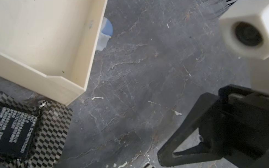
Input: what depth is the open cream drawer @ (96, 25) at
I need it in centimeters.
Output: Roughly 17.5 centimeters.
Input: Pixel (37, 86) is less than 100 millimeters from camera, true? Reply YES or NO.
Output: NO
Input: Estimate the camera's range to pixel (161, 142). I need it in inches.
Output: Roughly 9.4 inches.
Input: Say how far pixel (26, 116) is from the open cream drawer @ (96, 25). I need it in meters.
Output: I get 0.098 meters.
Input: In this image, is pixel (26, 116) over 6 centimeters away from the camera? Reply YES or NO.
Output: YES
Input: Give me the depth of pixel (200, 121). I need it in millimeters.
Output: About 175 millimeters.
